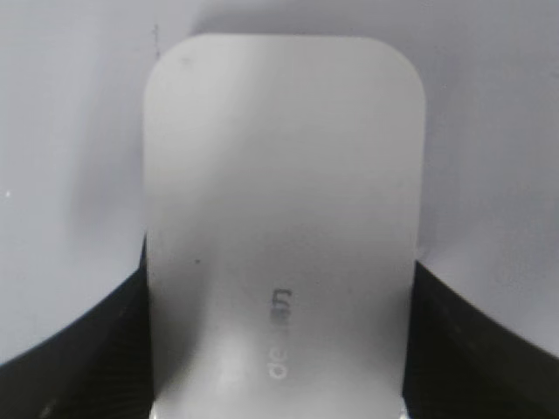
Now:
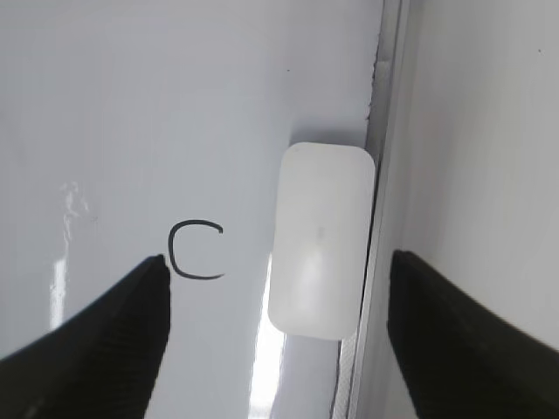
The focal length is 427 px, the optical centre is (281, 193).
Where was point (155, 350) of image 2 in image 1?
on the gripper
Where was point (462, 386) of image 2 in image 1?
on the gripper
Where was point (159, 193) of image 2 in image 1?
out of view
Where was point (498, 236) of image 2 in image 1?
out of view
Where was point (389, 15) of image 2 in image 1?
out of view
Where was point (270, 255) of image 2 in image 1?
out of view
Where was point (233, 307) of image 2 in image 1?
out of view
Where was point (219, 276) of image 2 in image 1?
out of view
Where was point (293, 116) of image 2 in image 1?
out of view
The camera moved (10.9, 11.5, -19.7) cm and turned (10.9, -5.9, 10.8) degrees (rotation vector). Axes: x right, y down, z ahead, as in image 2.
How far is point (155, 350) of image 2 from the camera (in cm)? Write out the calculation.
Match in image 1: it moves with the camera, so can't triangulate
Depth by eye ≈ 10.7 cm
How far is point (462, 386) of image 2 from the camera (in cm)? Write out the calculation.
Match in image 1: it moves with the camera, so can't triangulate
Depth by eye ≈ 8.0 cm
